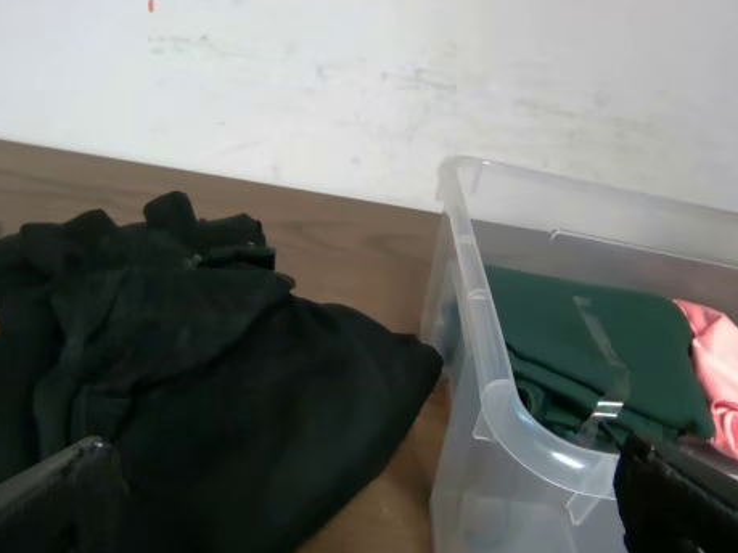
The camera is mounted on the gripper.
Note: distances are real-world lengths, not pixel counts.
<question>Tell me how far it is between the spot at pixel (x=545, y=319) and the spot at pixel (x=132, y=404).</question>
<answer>I'd say 245 mm.</answer>
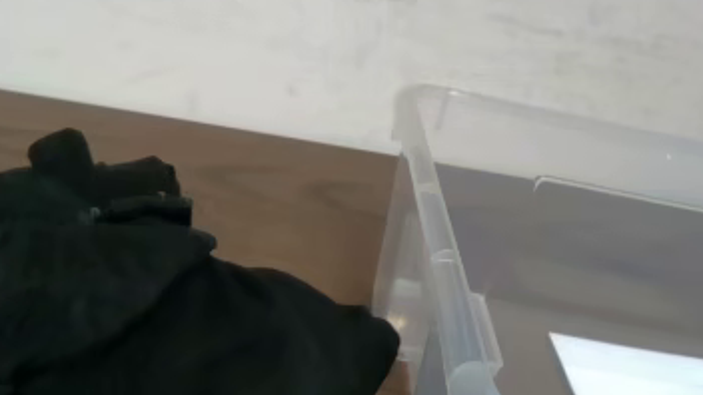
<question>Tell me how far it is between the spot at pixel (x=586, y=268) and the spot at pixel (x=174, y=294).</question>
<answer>I'd say 278 mm.</answer>
